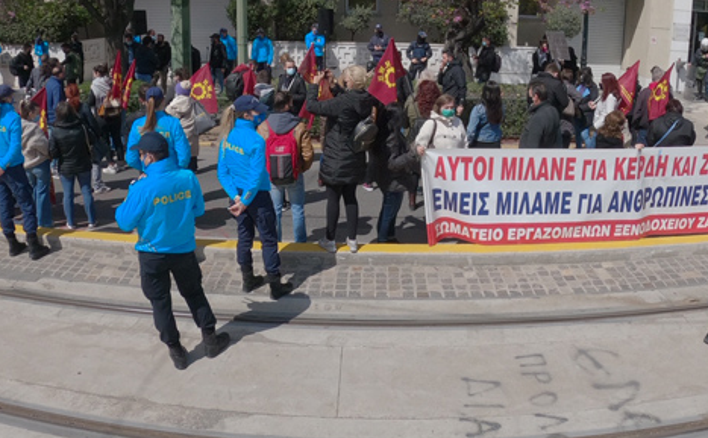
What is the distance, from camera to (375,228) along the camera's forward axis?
29.2ft

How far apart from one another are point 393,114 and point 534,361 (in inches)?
127

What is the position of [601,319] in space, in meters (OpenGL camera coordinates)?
(2.13, -0.86, -6.35)

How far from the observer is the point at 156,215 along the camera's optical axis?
522 centimetres

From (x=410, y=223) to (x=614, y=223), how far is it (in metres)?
2.44

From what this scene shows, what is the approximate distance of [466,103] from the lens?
15230mm

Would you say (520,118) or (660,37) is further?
(660,37)

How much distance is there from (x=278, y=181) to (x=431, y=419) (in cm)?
285

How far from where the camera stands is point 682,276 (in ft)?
24.1

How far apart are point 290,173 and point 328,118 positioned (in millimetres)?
704

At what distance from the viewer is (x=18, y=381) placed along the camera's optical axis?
18.5 ft

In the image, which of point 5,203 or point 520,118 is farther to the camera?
point 520,118

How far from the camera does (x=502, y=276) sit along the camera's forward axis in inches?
286

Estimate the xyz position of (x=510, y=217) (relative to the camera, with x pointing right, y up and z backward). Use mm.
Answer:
(1654, 19, -7761)

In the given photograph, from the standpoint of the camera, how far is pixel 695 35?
78.3 ft

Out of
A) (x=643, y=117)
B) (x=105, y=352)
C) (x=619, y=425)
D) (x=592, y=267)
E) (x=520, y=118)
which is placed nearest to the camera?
(x=619, y=425)

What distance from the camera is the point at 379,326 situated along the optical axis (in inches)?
246

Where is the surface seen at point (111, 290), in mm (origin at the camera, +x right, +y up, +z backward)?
(-2262, -660, -6969)

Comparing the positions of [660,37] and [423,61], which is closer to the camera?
[423,61]

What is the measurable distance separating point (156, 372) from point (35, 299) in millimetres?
1961

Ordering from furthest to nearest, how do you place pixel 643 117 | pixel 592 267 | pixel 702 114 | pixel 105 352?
pixel 702 114
pixel 643 117
pixel 592 267
pixel 105 352

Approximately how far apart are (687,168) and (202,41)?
18087 mm

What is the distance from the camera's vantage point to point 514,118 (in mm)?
15322
